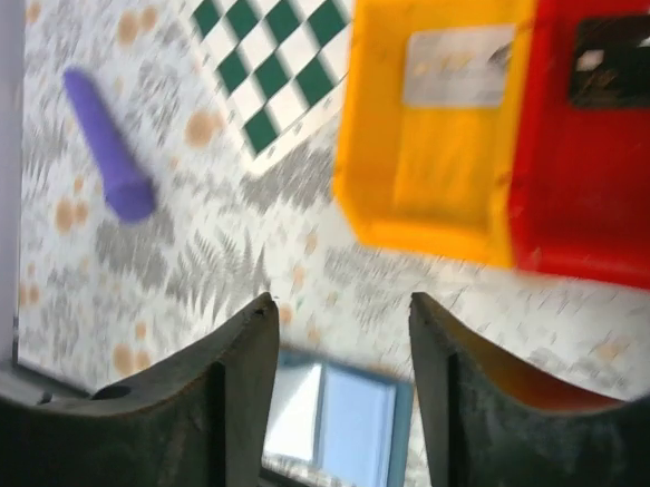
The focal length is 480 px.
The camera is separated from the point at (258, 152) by 47.7 cm.
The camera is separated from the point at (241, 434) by 9.9 cm.
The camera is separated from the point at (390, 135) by 37.6 cm.
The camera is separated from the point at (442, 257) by 37.8 cm.
